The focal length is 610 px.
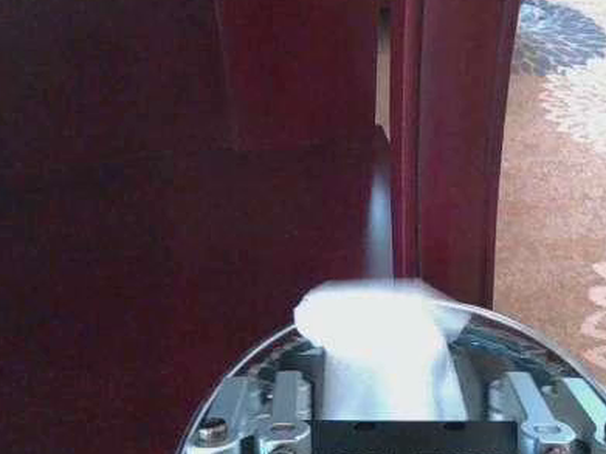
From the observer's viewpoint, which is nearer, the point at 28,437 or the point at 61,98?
the point at 28,437

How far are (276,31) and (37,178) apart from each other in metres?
0.336

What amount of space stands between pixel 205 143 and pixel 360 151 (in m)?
0.194

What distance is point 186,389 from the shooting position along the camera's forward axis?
0.533 meters

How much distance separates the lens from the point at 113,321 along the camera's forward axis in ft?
1.954

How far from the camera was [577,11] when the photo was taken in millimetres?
1188

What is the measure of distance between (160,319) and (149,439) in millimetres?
124

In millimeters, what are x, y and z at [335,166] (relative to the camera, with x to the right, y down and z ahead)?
(42, -75, 751)

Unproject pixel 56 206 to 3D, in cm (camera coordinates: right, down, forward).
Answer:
(-27.9, -2.3, 72.2)

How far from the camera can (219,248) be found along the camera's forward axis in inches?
25.85

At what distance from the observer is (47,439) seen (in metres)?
0.507

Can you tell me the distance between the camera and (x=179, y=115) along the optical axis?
0.743m

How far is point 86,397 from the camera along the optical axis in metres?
0.534

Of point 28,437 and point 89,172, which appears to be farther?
point 89,172

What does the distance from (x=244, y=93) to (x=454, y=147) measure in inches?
16.39

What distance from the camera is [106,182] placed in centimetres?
74.9

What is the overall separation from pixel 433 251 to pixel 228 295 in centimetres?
25.7

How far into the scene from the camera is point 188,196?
72.3 centimetres

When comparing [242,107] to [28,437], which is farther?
[242,107]

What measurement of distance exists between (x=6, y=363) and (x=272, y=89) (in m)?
0.403

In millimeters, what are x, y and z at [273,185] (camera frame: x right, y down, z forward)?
(-33, -50, 729)
